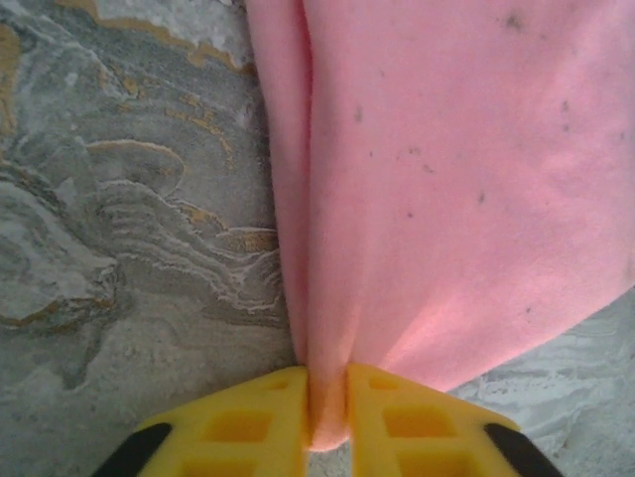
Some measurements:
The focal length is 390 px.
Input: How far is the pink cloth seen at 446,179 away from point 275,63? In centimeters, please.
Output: approximately 5.0 cm
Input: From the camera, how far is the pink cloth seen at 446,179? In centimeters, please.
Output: approximately 9.9 cm
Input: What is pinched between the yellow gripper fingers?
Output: a pink cloth
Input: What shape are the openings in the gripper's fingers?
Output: roughly four-sided
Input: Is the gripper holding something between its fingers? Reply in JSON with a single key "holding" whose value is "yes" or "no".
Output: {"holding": "yes"}
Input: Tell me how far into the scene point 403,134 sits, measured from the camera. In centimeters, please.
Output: approximately 9.1 cm
